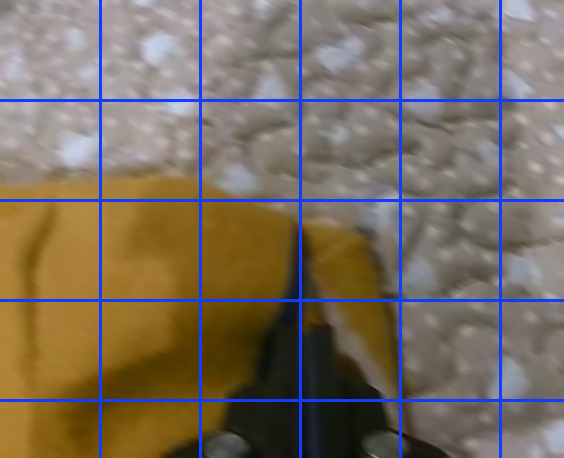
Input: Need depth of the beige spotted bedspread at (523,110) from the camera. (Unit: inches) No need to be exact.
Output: 6
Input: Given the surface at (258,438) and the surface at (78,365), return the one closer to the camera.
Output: surface at (258,438)
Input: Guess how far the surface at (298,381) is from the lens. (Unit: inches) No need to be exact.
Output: 4
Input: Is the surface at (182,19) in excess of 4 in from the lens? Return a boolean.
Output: True
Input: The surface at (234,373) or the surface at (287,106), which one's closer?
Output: surface at (234,373)
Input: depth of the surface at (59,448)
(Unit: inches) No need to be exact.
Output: 4
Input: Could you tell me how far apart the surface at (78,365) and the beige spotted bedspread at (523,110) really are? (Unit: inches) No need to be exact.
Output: 6
